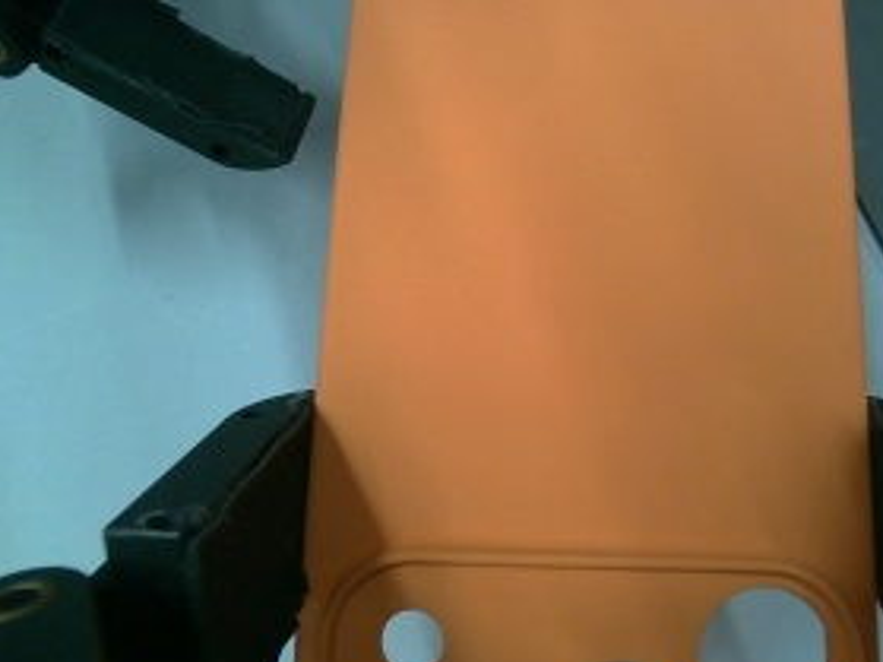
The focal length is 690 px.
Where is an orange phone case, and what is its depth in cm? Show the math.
Location: (593, 454)
Edges: (321, 380), (862, 380)
Apparent size = 862 − 321 = 541 px
Physical size ≈ 6.5 cm
Distance from the camera = focal length × physical size / apparent size = 690 × 6.5 / 541 = 8.3 cm
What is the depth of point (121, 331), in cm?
15.0
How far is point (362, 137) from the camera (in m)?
0.089
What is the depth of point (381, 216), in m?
0.087
